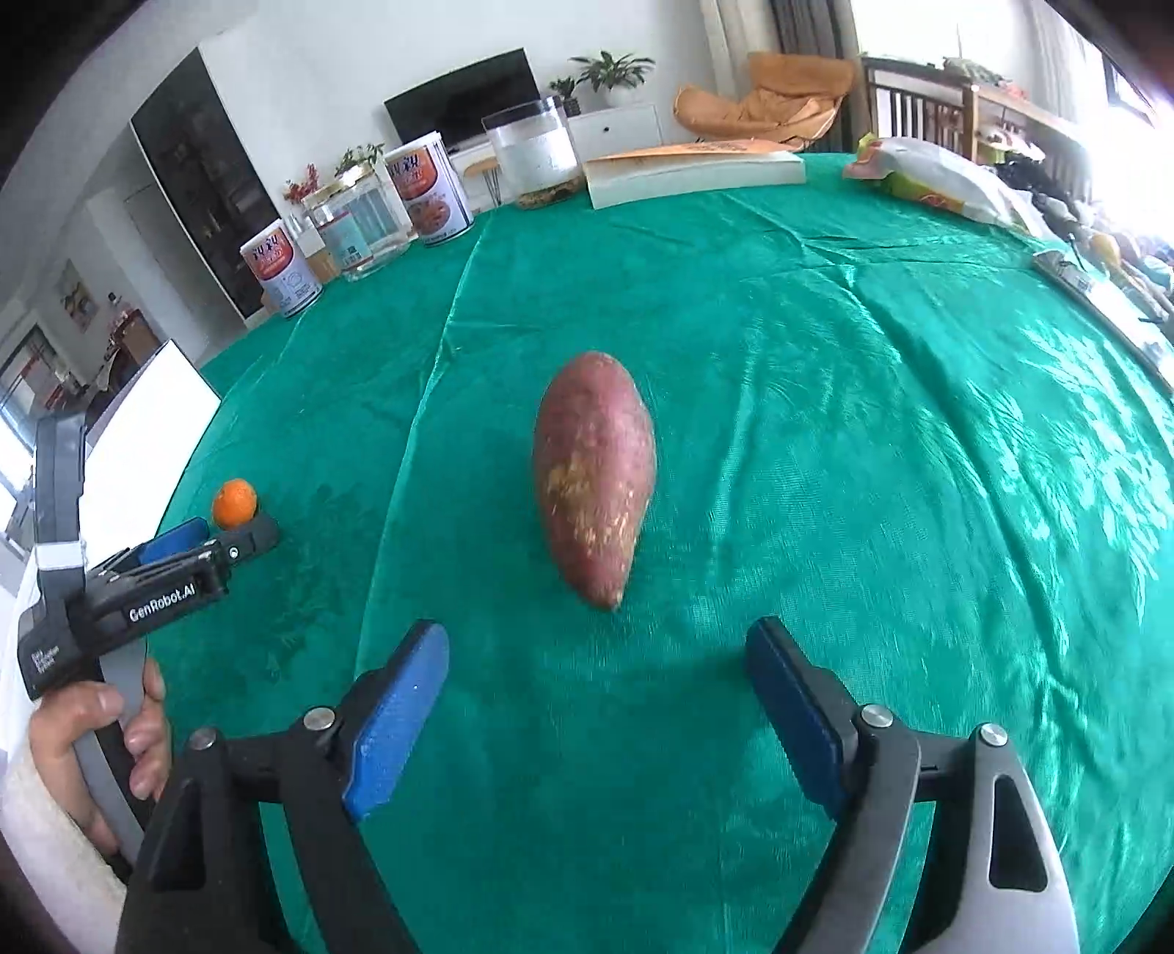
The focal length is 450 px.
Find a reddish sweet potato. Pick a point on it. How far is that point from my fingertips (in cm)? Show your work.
Where the fingertips would meet: pixel (597, 628), depth: about 12.9 cm
Reddish sweet potato: pixel (595, 470), depth: about 12.3 cm
Ahead = object depth - fingertip depth = 12.3 - 12.9 = -0.6 cm
Right of the fingertips: about -0.1 cm
Down from the fingertips: about -4.6 cm
Straight-line distance = sqrt(ahead^2 + right^2 + down^2) = sqrt((-0.6)^2 + (-0.1)^2 + (-4.6)^2) = 4.6 cm
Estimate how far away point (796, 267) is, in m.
0.218
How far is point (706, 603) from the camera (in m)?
0.127
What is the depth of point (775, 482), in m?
0.144
